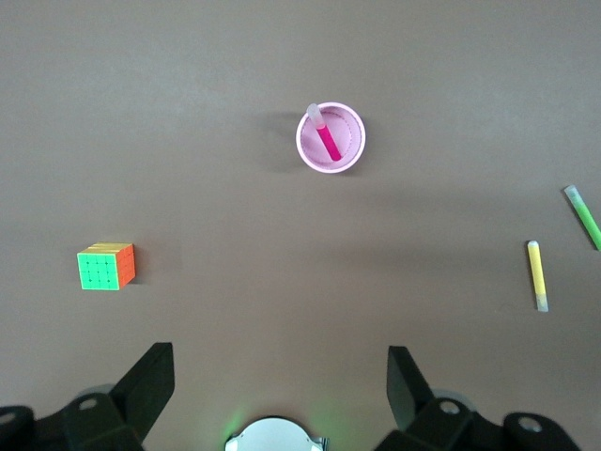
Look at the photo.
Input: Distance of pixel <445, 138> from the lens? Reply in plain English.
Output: Relative to the camera, pixel <445, 138> sits at a depth of 22.2 in.
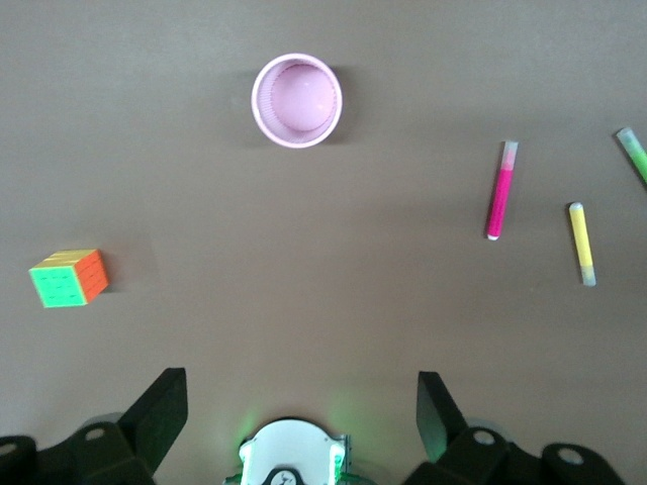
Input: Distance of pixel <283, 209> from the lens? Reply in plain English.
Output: Relative to the camera, pixel <283, 209> sits at a depth of 20.9 in.
